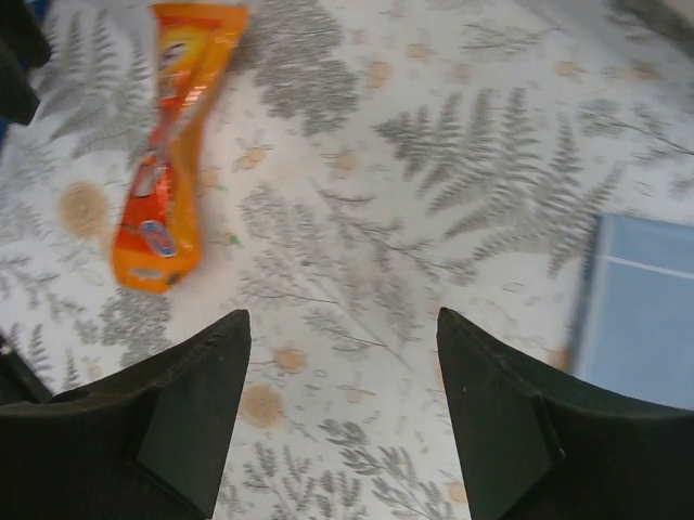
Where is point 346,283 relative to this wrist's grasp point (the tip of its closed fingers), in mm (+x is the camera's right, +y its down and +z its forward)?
(1, -7, 123)

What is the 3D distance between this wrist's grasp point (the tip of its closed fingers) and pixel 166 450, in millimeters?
77

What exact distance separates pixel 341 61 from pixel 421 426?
23.7 cm

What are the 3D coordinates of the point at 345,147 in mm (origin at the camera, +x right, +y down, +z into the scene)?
(-1, -74, 270)

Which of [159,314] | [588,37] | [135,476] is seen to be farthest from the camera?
[159,314]

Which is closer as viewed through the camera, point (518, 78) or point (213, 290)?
point (518, 78)

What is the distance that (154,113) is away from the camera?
0.952 feet

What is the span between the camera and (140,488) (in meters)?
0.07

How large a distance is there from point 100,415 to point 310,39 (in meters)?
0.27

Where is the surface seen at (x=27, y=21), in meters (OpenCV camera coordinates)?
(-0.145, -0.110, 0.191)

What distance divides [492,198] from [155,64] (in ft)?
0.79

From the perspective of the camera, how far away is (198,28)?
9.80 inches

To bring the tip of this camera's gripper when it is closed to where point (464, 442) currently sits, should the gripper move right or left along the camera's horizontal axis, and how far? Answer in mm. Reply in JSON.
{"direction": "right", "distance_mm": 34}

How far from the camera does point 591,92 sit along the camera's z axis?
24.6cm

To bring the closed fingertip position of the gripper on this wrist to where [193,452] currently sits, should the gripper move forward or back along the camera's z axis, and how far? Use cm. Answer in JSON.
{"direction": "back", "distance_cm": 5.3}

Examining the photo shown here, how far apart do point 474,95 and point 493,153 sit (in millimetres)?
37

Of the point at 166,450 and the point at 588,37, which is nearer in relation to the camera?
the point at 166,450

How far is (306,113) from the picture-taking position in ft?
0.90

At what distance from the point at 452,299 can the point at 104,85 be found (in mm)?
280

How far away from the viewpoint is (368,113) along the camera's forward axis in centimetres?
26.7

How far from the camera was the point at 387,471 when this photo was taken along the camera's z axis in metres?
0.27

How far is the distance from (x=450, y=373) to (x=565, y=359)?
15.7cm

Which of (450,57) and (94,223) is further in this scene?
(94,223)

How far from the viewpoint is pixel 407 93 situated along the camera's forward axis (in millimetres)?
263

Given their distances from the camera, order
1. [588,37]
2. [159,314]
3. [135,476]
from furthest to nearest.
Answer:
[159,314]
[588,37]
[135,476]

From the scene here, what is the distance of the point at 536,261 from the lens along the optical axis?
0.25m

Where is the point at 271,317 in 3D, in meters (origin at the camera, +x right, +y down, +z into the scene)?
(-0.050, 0.035, 0.281)
